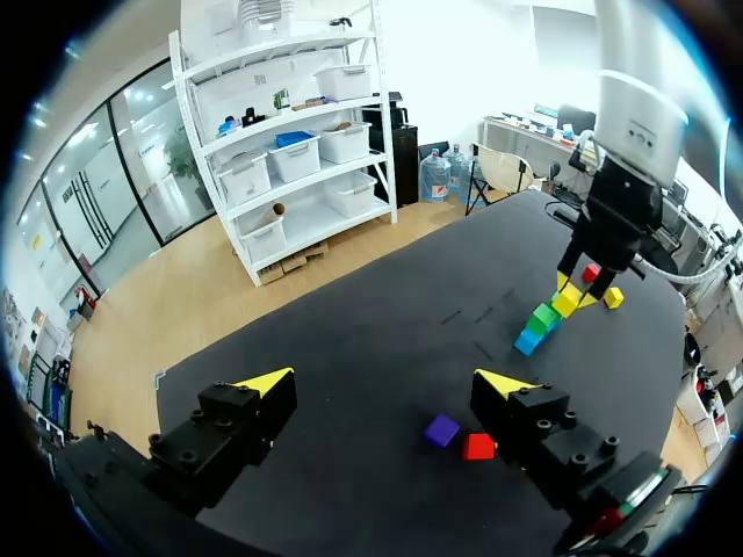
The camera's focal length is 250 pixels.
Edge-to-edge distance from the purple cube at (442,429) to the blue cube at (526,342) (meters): 0.150 meters
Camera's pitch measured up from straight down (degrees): 45 deg
